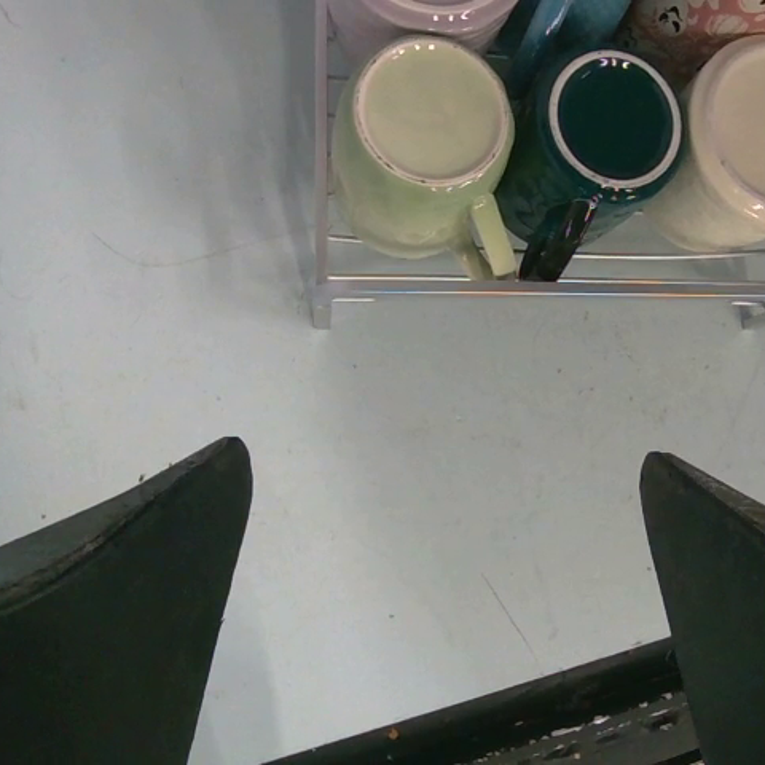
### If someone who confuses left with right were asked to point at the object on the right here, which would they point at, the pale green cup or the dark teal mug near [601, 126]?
the pale green cup

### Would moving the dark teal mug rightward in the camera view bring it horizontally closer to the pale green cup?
no

